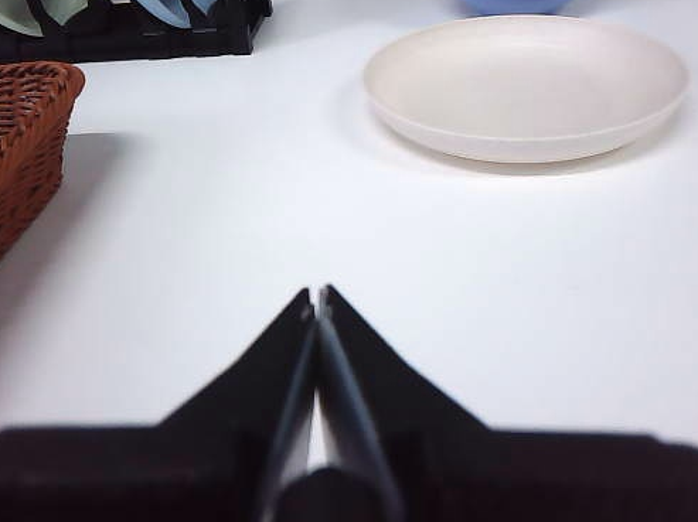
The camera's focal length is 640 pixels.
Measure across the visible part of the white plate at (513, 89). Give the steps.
Physical span ≈ 19.2 cm
Edge pixels: (367, 89), (685, 89)
Span in pixels = 685 - 367 = 318 px
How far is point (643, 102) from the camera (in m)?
0.394
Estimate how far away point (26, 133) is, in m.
0.327
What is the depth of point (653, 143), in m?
0.376
